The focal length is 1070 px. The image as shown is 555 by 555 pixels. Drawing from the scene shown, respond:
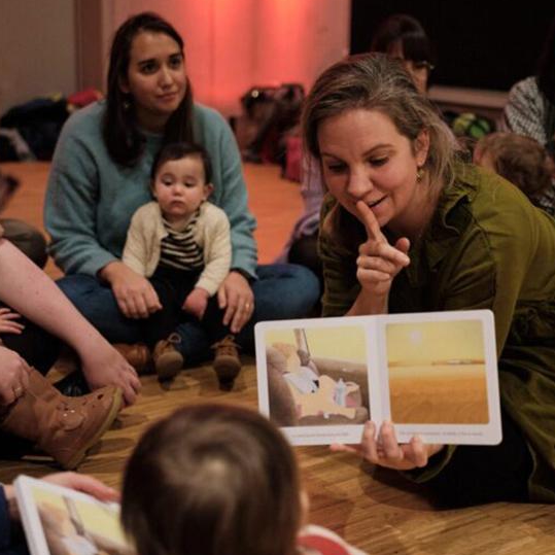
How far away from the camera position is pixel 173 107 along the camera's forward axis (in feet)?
9.78

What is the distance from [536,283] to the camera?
2.15m

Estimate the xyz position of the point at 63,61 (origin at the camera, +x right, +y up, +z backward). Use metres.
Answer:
(-1.35, 1.36, -6.73)

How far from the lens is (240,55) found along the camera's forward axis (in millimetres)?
6993

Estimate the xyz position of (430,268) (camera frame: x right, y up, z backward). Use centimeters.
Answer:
(30, 2, -210)

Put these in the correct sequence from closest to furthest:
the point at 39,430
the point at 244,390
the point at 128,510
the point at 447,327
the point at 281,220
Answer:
1. the point at 128,510
2. the point at 447,327
3. the point at 39,430
4. the point at 244,390
5. the point at 281,220

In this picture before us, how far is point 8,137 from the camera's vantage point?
6.11 metres

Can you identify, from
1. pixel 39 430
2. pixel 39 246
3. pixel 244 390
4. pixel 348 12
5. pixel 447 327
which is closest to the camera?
pixel 447 327

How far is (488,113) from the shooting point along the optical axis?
575cm

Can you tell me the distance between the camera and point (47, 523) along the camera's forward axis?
1374 millimetres

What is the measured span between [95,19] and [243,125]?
1103 mm

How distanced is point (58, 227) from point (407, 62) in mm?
1380

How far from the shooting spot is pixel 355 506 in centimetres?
218

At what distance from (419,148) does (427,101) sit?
10 cm

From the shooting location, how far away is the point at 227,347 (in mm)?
2836

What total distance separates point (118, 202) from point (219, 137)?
1.18 feet

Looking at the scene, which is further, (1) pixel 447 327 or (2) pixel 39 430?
(2) pixel 39 430

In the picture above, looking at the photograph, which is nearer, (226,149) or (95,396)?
(95,396)

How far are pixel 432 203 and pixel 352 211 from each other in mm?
162

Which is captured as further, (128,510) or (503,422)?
(503,422)

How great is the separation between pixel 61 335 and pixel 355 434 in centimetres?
86

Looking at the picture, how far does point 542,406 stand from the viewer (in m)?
2.18

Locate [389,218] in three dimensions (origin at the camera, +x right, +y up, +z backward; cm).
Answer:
(21, 11, -202)
